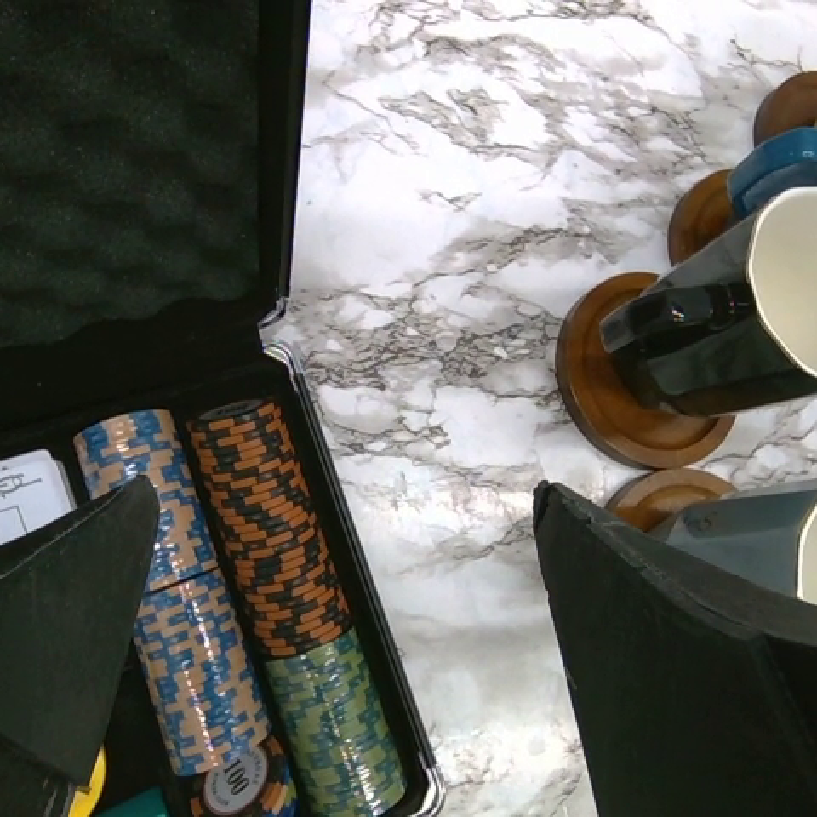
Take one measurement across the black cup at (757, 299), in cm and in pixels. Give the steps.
Physical size ≈ 7.5 cm
Endpoints: (742, 222), (777, 402)
Size in the image = √((777 - 742)² + (402 - 222)²) = 183 px
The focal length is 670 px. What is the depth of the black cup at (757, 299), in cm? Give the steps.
Distance from the camera = focal length · physical size / size in the image = 670 · 7.5 / 183 = 27.5 cm
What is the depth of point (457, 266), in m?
0.355
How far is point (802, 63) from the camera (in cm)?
45.0
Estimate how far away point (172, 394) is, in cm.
26.9
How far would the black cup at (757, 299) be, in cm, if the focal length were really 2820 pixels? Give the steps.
Distance from the camera = focal length · physical size / size in the image = 2820 · 7.5 / 183 = 115.6 cm
